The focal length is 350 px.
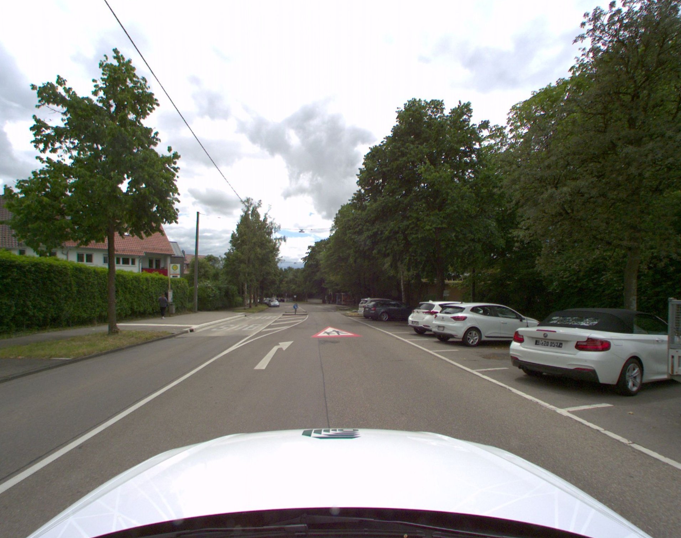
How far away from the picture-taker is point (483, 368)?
761 centimetres

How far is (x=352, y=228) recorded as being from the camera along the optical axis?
77.7 ft

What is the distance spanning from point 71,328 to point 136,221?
6.30m

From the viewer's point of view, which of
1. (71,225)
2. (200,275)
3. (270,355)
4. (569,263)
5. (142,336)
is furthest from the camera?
(200,275)

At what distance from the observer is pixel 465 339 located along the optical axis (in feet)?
37.0

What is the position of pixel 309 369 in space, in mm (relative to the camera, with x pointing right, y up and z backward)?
(-680, -2163, -7314)

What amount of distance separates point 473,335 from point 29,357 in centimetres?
1246

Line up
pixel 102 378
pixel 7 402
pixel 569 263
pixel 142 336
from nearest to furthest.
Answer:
pixel 7 402
pixel 102 378
pixel 142 336
pixel 569 263

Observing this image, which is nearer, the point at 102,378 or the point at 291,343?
the point at 102,378

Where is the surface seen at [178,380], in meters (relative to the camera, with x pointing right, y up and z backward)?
(-3.11, -2.11, -6.31)

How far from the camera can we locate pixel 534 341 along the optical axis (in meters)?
6.20

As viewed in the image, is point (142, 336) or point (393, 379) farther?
point (142, 336)

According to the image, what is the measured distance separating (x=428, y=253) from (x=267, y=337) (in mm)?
15097

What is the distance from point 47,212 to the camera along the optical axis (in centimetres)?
1047

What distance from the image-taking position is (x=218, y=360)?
8.36m

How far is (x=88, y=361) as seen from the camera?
27.2ft

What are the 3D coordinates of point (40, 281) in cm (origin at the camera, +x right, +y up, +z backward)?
(-1198, -50, -1327)

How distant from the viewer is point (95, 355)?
886 cm

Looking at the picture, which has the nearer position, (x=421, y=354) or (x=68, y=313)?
(x=421, y=354)

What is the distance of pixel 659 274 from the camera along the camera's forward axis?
14373 mm

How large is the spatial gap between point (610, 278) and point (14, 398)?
20.7 meters

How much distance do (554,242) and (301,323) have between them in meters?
14.1

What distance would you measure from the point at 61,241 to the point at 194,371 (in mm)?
7964
